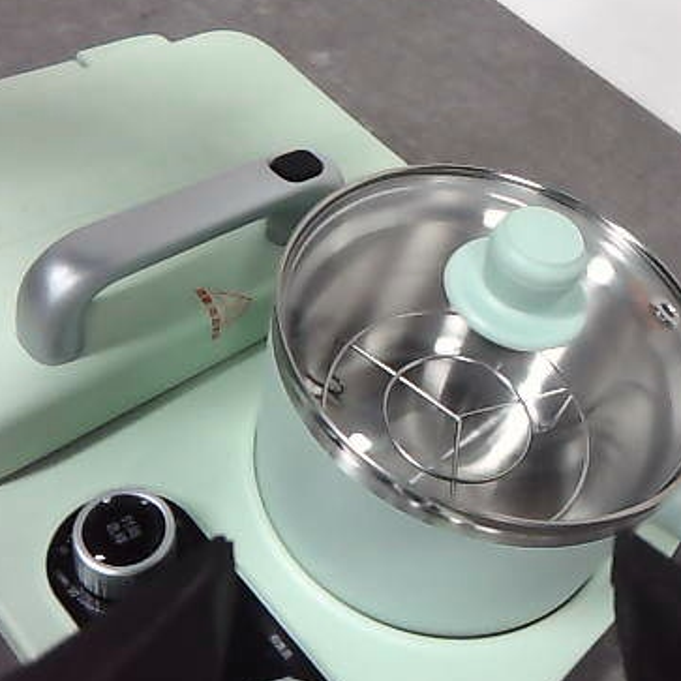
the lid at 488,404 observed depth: 345 millimeters
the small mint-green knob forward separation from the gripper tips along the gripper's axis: 145 millimeters
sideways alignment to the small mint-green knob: right by 27 millimeters
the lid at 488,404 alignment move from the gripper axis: right by 27 millimeters and down by 70 millimeters
